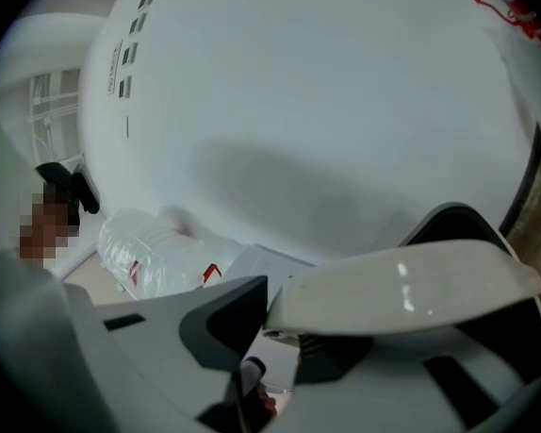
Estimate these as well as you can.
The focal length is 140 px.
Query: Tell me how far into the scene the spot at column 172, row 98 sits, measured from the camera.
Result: 10.1 in
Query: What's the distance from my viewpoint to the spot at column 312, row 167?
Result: 9.5 in
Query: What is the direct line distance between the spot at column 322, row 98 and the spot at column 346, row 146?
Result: 3.5 in
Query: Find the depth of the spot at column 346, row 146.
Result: 8.0 in
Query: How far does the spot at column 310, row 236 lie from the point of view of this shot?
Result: 12.4 in
